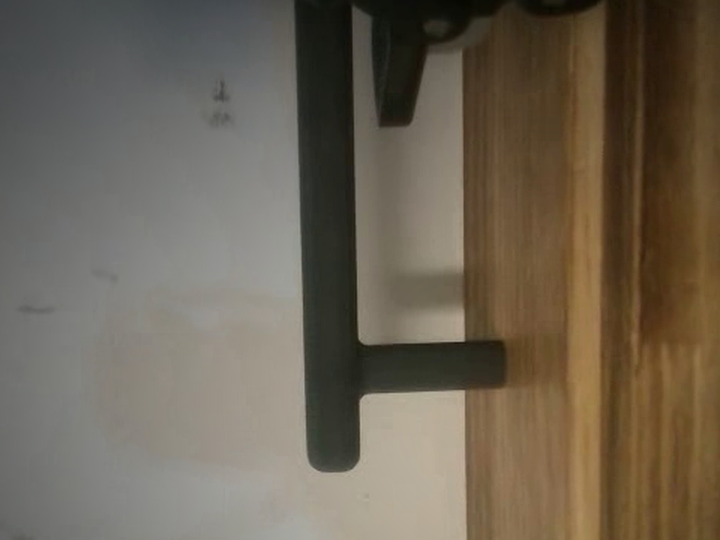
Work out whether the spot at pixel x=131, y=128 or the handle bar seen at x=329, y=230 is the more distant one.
The spot at pixel x=131, y=128.

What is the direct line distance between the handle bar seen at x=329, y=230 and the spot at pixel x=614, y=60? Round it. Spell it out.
Eight centimetres.

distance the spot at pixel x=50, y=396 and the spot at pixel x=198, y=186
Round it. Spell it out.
Nine centimetres.

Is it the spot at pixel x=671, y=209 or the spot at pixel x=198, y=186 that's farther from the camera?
The spot at pixel x=198, y=186.

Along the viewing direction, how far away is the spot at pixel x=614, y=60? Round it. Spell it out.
Eighteen centimetres.

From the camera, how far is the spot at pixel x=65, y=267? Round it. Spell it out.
Thirty centimetres.

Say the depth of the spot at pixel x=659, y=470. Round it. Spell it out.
Nineteen centimetres.

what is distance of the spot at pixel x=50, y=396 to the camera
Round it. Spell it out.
Thirty-one centimetres.

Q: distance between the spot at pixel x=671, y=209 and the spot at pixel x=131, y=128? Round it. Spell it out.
Eighteen centimetres.

